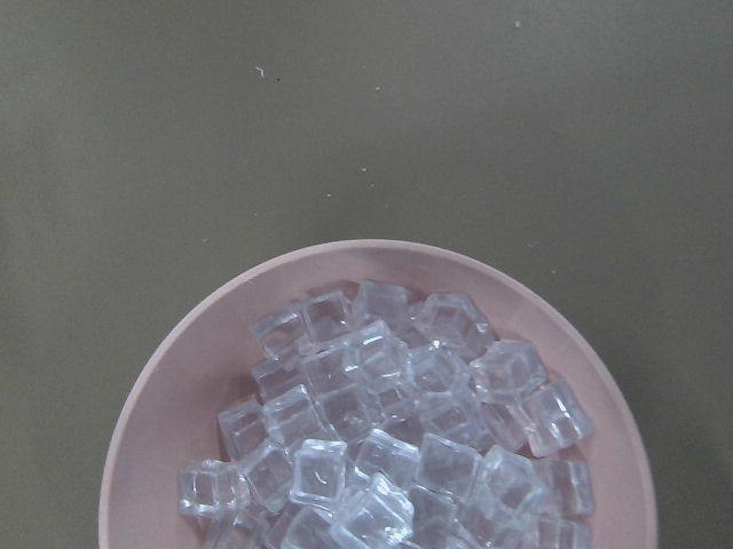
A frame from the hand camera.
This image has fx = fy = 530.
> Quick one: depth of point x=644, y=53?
0.315 m
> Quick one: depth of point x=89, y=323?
0.298 m
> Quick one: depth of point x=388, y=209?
0.305 m
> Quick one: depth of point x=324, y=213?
0.305 m
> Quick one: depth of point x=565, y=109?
0.311 m
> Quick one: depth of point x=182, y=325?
0.200 m
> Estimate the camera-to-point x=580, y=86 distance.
0.312 m
